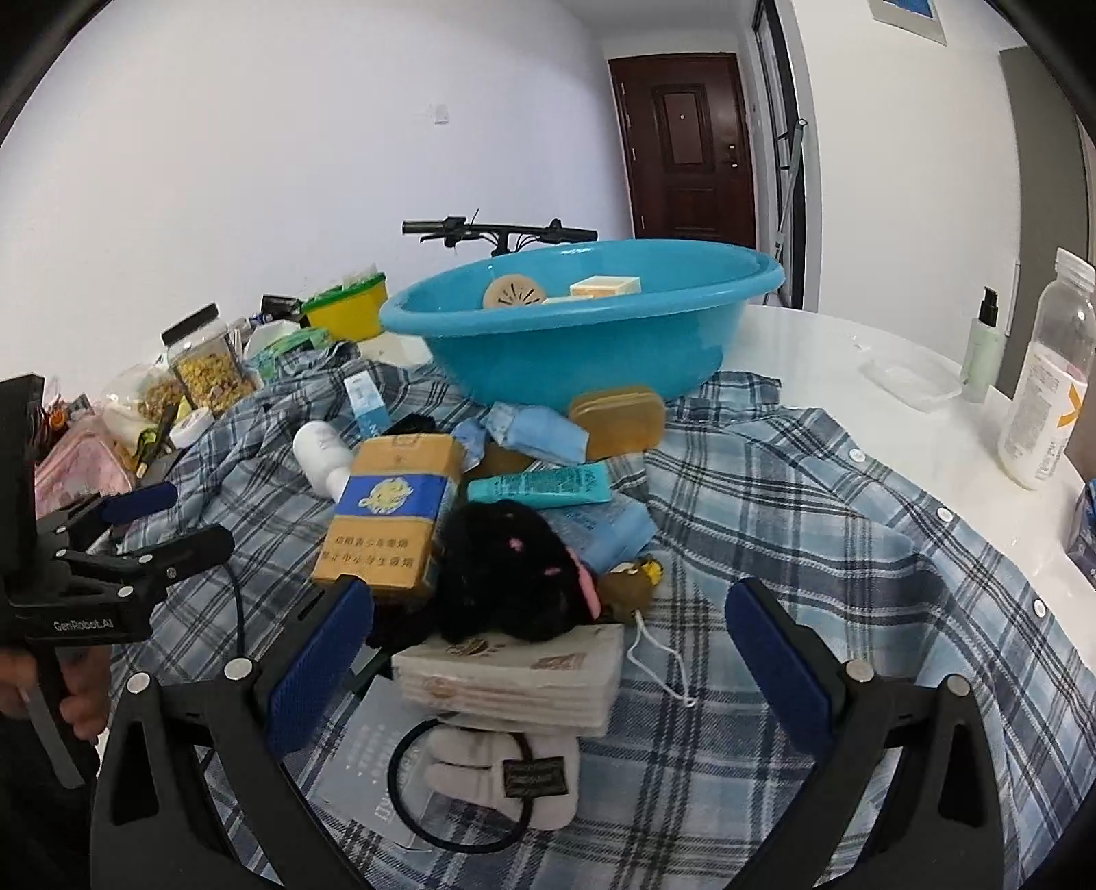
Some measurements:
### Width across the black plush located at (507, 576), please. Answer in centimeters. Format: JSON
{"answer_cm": 5.4}

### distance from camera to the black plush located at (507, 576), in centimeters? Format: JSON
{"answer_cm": 14.8}

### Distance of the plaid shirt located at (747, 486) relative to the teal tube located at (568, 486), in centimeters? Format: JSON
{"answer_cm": 11.1}

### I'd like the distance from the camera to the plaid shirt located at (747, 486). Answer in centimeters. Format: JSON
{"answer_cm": 22.9}

